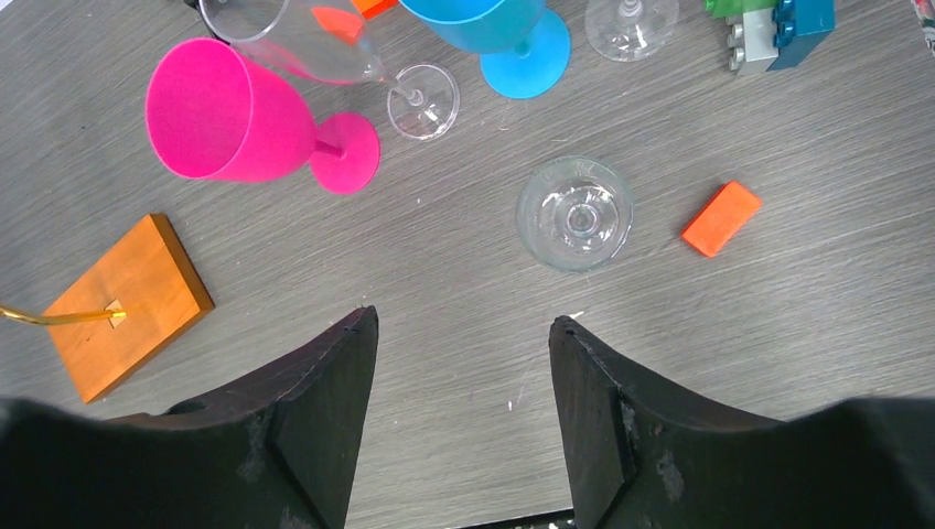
Q1. Which direction, left or right in the image, do you nudge the pink cup near [232, 129] to move it farther from the blue goblet near [507, 30]?
A1. Left.

Q2. Calling sorted(objects, key=lambda o: o.y) on pixel coordinates with y pointing down, which is first, the pink cup near [232, 129] or the blue goblet near [507, 30]?
A2. The blue goblet.

Q3. To make the centring error on the pink cup near [232, 129] worse, should the camera be rotated right or left?
A3. Right.

Q4. If the image were displayed upside down on a monitor, which of the pink cup near [232, 129] or the blue goblet near [507, 30] would a viewer see further down the screen?
A4. The blue goblet.

